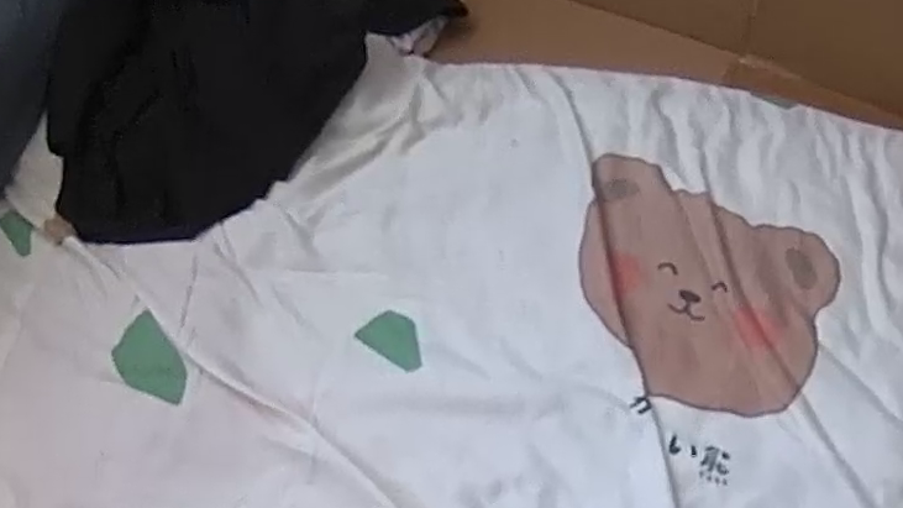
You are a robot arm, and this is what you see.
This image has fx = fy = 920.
Pulling the brown bear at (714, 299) to centre it in the picture: is the trailing edge its right or left side? Right
If the photo were flipped horizontally, which side would the brown bear be on, left or right? Left
